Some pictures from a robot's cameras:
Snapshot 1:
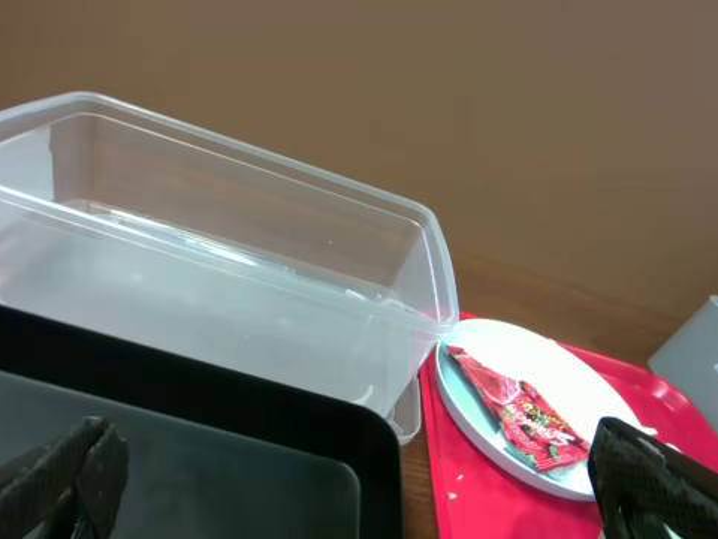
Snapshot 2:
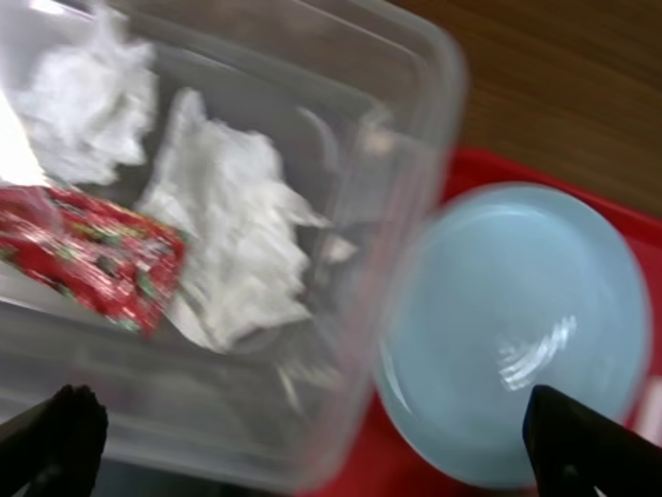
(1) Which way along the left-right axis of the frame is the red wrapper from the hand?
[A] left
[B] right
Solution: [A]
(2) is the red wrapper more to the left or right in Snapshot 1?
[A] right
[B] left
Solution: [A]
